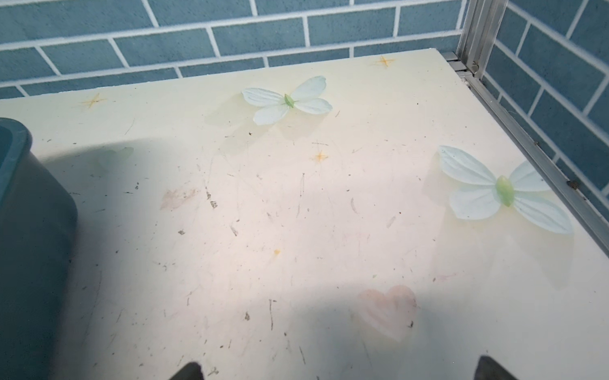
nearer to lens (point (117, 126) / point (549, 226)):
point (549, 226)
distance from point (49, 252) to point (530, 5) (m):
0.499
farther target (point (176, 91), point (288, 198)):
point (176, 91)
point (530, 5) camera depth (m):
0.310
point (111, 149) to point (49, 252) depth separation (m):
0.127
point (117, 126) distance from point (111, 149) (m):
0.044
